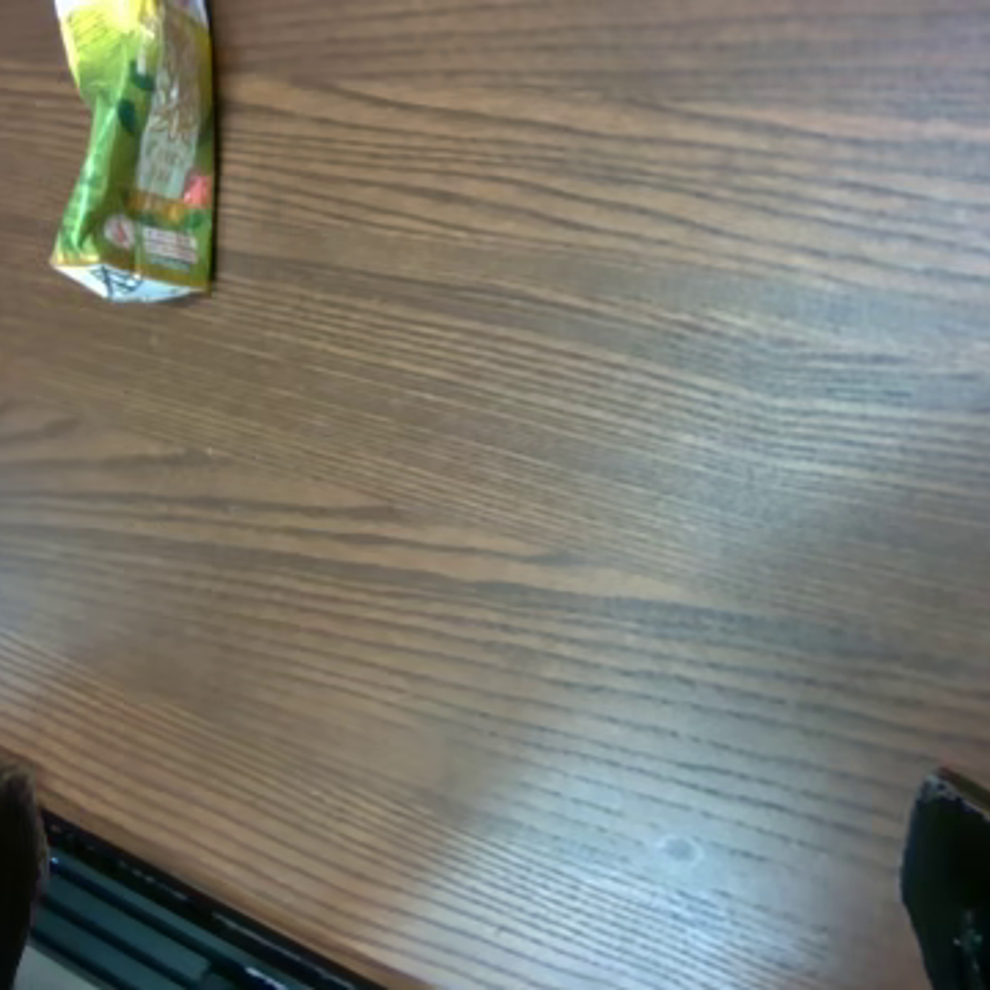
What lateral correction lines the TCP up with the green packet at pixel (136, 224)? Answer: Left 0.135 m.
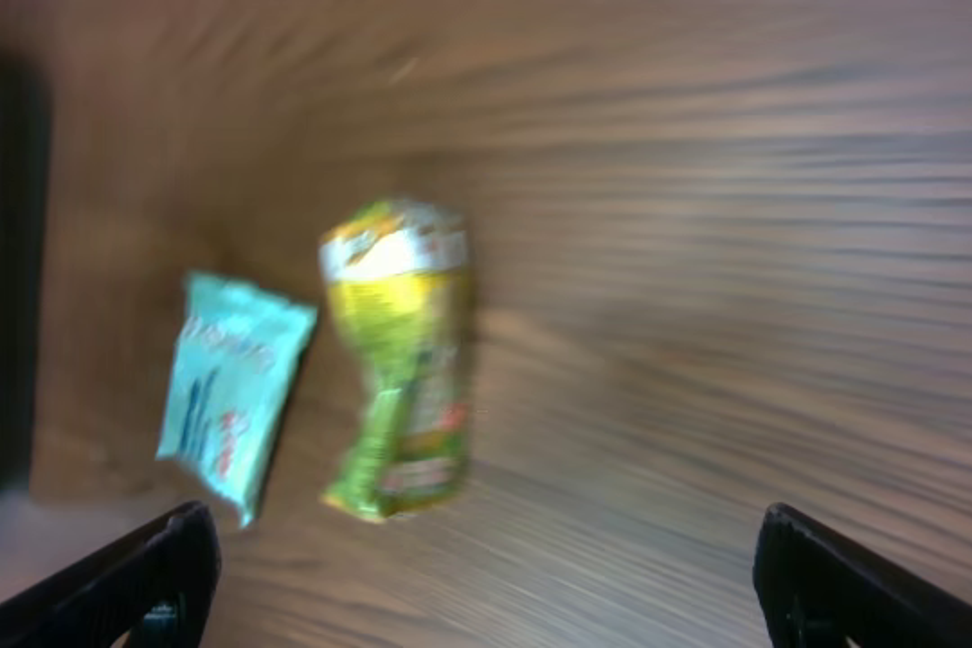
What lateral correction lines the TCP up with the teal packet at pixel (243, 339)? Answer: Left 0.130 m.
